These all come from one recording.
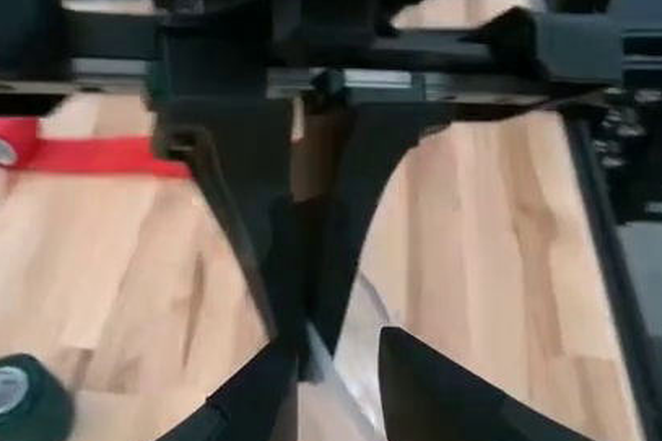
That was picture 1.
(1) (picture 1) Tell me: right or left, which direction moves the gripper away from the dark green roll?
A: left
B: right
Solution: B: right
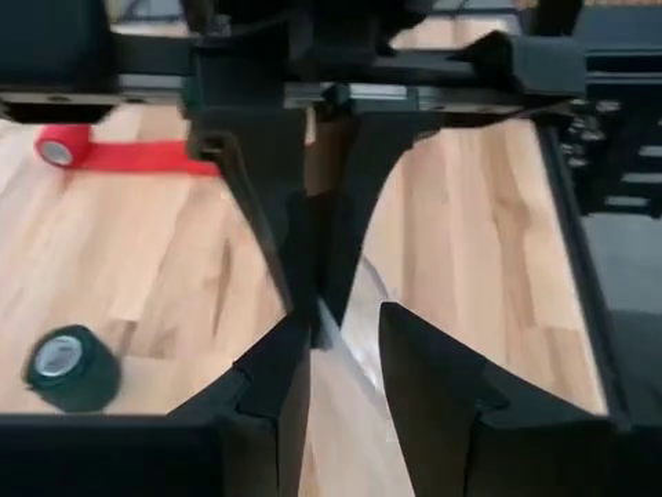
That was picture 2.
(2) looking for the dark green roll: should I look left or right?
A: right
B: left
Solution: B: left
